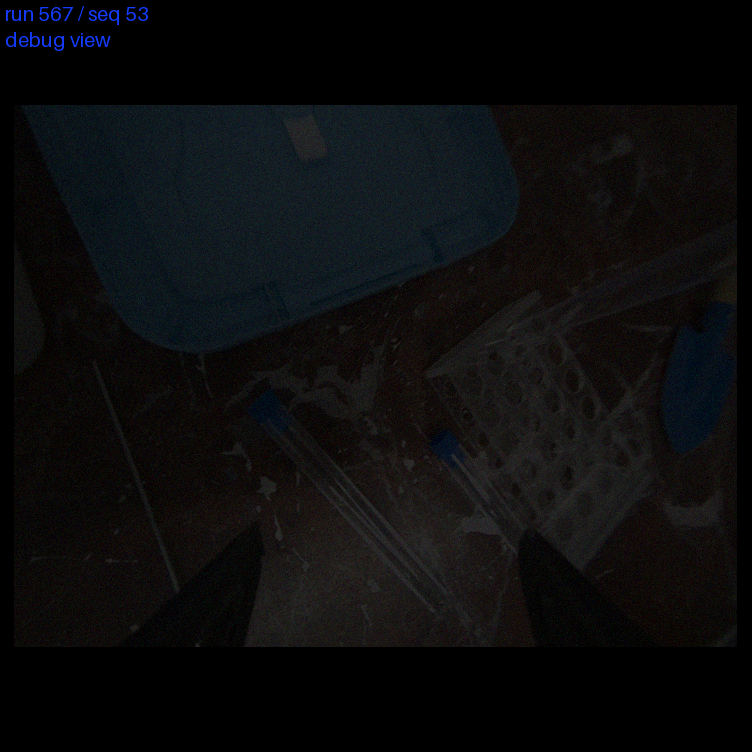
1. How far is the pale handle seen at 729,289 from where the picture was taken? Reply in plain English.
Looking through the camera, the pale handle seen at 729,289 is about 24.0 centimetres away.
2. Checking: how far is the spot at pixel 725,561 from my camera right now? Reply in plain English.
The camera depth at the spot at pixel 725,561 is 23.4 centimetres.
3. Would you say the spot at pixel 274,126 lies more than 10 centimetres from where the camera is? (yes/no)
yes
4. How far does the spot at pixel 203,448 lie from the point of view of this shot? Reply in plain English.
By my estimate, the spot at pixel 203,448 is 16.7 centimetres from the camera.
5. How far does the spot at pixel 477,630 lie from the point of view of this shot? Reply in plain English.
The photo places the spot at pixel 477,630 at a depth of 18.8 centimetres.
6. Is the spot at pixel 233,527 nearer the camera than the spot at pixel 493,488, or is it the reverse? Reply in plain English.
Comparing how far the spot at pixel 233,527 and the spot at pixel 493,488 are from the camera, the nearer is the spot at pixel 233,527.
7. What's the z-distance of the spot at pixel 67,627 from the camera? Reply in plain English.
Seen from the camera, the spot at pixel 67,627 lies at a depth of 14.9 centimetres.
